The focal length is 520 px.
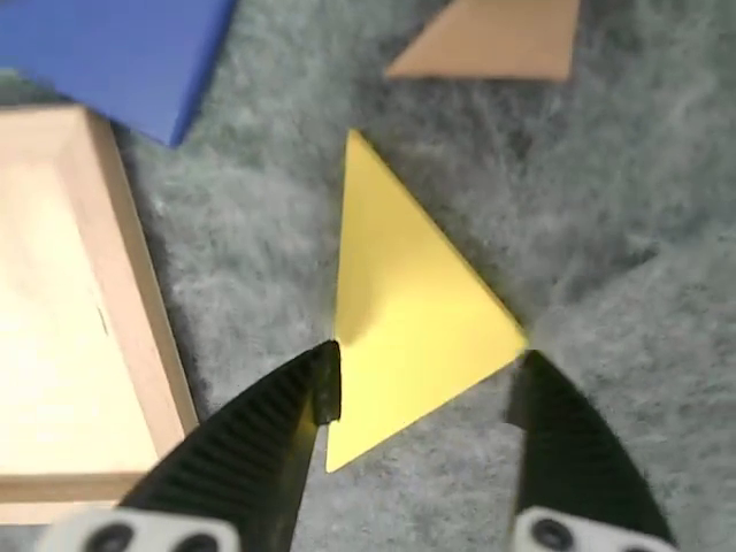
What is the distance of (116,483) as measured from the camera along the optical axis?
6.24 inches

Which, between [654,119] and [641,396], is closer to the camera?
[654,119]

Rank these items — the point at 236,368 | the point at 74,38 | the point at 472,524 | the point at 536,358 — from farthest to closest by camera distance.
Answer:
the point at 472,524
the point at 236,368
the point at 536,358
the point at 74,38

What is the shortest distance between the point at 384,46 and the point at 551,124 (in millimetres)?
39

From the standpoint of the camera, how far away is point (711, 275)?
0.127m

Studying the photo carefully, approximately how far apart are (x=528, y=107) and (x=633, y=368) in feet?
0.253

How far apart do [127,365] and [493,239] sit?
96 millimetres

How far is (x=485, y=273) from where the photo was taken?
129 mm

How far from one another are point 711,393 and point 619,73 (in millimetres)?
93

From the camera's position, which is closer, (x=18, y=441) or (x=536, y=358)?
(x=536, y=358)

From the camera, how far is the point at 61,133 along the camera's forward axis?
105 mm

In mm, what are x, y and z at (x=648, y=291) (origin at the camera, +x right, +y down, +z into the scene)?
(67, 4, 130)

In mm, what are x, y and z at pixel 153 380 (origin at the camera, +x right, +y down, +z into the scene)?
(-58, 26, 133)

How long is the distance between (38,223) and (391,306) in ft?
0.283

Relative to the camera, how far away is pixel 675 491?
161mm

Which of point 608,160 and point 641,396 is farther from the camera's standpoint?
point 641,396

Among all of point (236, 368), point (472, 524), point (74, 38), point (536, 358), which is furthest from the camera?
point (472, 524)

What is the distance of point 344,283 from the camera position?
127 millimetres

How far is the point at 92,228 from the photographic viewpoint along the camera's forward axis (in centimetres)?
11.4

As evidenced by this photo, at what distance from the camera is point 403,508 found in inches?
6.60

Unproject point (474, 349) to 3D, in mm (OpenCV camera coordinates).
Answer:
(24, 18, 131)

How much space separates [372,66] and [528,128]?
3.6 cm

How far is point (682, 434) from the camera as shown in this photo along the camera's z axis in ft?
0.494
